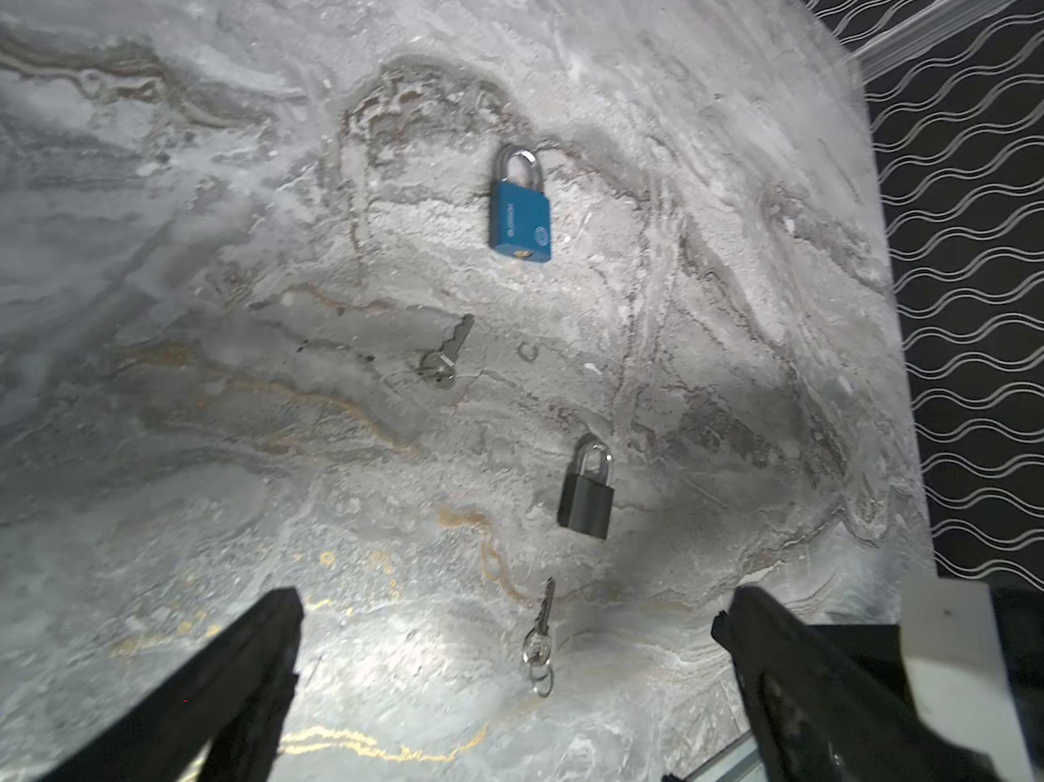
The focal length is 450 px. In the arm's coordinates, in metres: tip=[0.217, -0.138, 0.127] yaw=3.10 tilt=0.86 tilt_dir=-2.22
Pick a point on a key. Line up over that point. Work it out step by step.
Key: at (437, 371)
Where the gripper would land: (357, 540)
Offset right in the picture: about 0.031 m
Offset up in the picture: about 0.071 m
Picture right, in the arm's axes = (cos(yaw), sin(yaw)) = (cos(3.10), sin(3.10)) = (-0.999, 0.042)
Picture up, in the arm's axes = (-sin(yaw), cos(yaw)) = (-0.042, -0.999)
Move = offset right * picture right + offset up * picture up = 0.031 * (-0.999, 0.042) + 0.071 * (-0.042, -0.999) = (-0.034, -0.070) m
Target = tip + move = (0.217, -0.138) + (-0.034, -0.070) = (0.183, -0.208) m
Length of the move = sqrt((-0.034)^2 + (-0.070)^2) = 0.078 m
Lined up already (within 0.02 m)? 0.078 >= 0.02, so no
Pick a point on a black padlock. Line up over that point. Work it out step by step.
Black padlock: at (589, 493)
Where the gripper would land: (357, 540)
Offset right in the picture: about 0.124 m
Offset up in the picture: about 0.014 m
Picture right, in the arm's axes = (cos(yaw), sin(yaw)) = (cos(3.10), sin(3.10)) = (-0.999, 0.042)
Picture up, in the arm's axes = (-sin(yaw), cos(yaw)) = (-0.042, -0.999)
Move = offset right * picture right + offset up * picture up = 0.124 * (-0.999, 0.042) + 0.014 * (-0.042, -0.999) = (-0.124, -0.009) m
Target = tip + move = (0.217, -0.138) + (-0.124, -0.009) = (0.093, -0.147) m
Length of the move = sqrt((-0.124)^2 + (-0.009)^2) = 0.124 m
Lined up already (within 0.02 m)? 0.124 >= 0.02, so no
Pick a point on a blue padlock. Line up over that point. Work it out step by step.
Blue padlock: at (517, 204)
Where the gripper would land: (357, 540)
Offset right in the picture: about 0.069 m
Offset up in the picture: about 0.160 m
Picture right, in the arm's axes = (cos(yaw), sin(yaw)) = (cos(3.10), sin(3.10)) = (-0.999, 0.042)
Picture up, in the arm's axes = (-sin(yaw), cos(yaw)) = (-0.042, -0.999)
Move = offset right * picture right + offset up * picture up = 0.069 * (-0.999, 0.042) + 0.160 * (-0.042, -0.999) = (-0.076, -0.157) m
Target = tip + move = (0.217, -0.138) + (-0.076, -0.157) = (0.141, -0.295) m
Length of the move = sqrt((-0.076)^2 + (-0.157)^2) = 0.174 m
Lined up already (within 0.02 m)? 0.174 >= 0.02, so no
